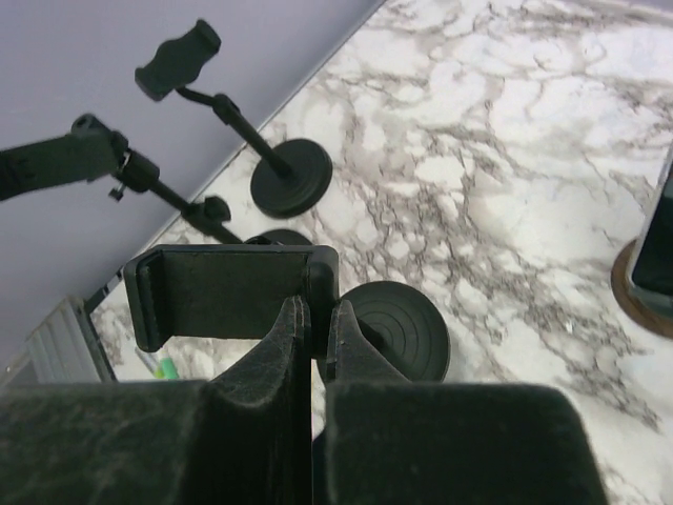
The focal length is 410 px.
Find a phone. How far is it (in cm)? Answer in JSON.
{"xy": [650, 263], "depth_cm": 26.7}
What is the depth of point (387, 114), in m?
0.51
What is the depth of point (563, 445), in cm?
3.0
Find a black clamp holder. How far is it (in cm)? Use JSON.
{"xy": [292, 173], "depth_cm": 51.4}
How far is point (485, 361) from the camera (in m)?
0.36
